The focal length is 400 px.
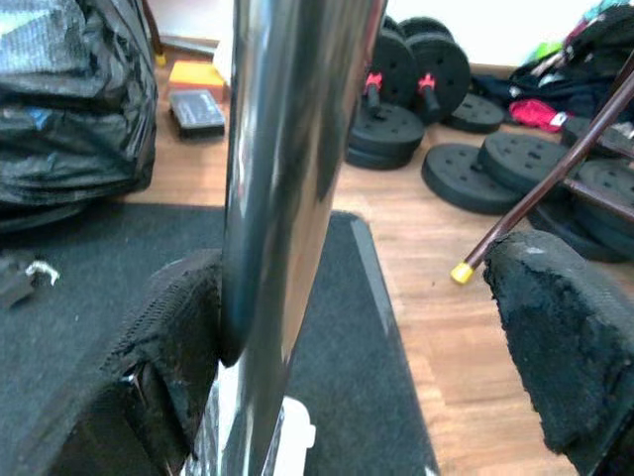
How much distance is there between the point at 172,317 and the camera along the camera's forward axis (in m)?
0.068

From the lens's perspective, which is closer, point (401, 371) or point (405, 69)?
point (401, 371)

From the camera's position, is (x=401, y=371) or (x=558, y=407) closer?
(x=558, y=407)

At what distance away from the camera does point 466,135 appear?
99.2 centimetres

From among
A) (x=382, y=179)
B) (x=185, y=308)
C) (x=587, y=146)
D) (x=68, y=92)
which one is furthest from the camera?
(x=382, y=179)

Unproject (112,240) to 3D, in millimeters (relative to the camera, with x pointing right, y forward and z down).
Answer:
(-284, 566, 12)

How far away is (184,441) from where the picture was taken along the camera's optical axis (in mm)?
71

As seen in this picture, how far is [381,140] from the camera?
0.795 metres

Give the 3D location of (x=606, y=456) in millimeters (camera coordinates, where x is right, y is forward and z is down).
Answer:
(50, 70, 39)

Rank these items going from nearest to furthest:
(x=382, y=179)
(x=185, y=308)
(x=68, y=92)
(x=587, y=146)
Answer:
1. (x=185, y=308)
2. (x=68, y=92)
3. (x=587, y=146)
4. (x=382, y=179)

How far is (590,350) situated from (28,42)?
2.304 feet

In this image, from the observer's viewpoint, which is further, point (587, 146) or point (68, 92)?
point (587, 146)

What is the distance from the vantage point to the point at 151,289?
0.250 feet

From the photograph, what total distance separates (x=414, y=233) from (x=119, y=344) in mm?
665

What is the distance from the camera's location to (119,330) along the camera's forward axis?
0.065m

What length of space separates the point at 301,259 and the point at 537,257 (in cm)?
4.7

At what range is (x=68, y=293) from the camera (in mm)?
494

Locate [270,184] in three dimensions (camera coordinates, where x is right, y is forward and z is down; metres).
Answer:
(-0.007, 0.065, -0.008)

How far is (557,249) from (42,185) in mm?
553

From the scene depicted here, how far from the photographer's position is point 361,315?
1.775ft

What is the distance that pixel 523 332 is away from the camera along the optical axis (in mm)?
81

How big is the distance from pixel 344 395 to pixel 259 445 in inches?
14.87

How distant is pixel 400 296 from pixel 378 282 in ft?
0.121
